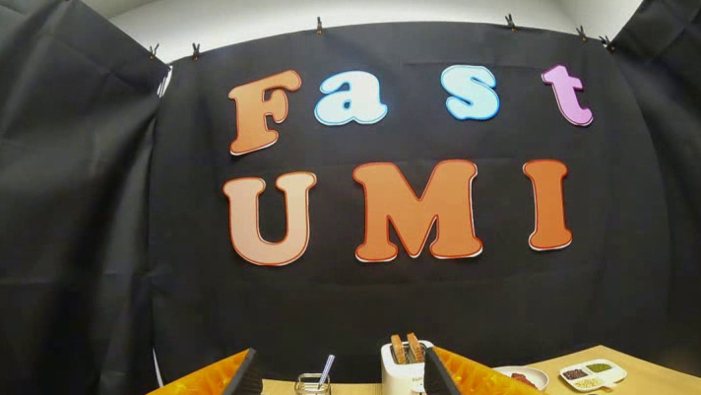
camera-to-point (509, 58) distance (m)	0.96
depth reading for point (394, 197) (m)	0.83
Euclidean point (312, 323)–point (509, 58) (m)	1.18
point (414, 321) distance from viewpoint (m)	0.74
